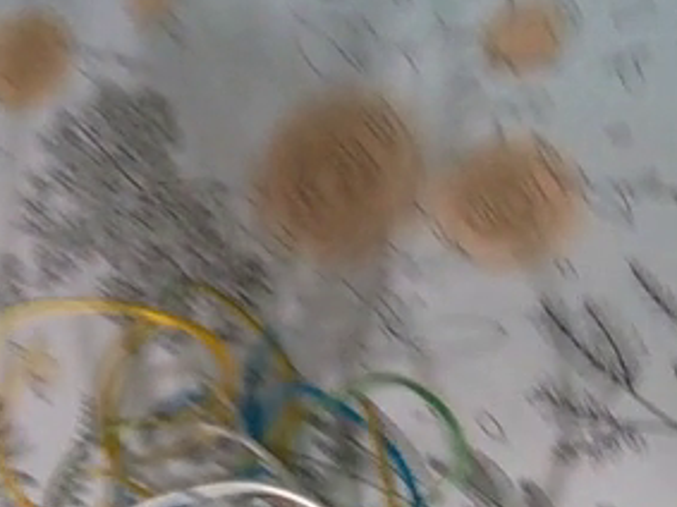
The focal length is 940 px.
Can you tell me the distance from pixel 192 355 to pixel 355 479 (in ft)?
0.17

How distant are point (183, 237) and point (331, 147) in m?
0.04

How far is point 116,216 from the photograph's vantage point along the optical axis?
0.802ft

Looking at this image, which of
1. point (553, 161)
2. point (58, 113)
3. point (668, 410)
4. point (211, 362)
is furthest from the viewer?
point (58, 113)

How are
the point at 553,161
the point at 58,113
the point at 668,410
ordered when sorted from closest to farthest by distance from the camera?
the point at 668,410 → the point at 553,161 → the point at 58,113

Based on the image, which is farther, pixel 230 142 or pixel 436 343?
pixel 230 142

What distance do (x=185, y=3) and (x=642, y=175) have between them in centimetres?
12.7

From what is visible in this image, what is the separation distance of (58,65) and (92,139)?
0.03 meters

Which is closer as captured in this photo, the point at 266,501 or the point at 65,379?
the point at 266,501

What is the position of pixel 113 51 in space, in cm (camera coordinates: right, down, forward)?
(-6.1, -5.5, 25.7)

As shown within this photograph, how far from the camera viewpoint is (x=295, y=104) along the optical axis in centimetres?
23.1

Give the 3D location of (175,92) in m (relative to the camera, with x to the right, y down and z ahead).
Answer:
(-0.042, -0.042, 0.245)

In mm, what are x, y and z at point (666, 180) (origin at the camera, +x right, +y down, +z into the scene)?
(67, -15, 193)

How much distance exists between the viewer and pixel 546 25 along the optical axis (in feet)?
0.69

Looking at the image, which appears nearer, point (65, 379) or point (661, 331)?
point (661, 331)

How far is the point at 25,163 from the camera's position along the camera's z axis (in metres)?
0.26

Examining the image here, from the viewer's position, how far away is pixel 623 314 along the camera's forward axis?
0.19 metres

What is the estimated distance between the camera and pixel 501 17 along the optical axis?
0.21 m

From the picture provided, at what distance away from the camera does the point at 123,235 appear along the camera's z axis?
24.2 centimetres

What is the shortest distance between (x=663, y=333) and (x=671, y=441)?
0.02m

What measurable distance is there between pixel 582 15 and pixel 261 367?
0.348 ft

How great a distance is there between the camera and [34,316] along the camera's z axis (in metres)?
0.25

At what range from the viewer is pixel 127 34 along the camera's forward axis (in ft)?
0.84
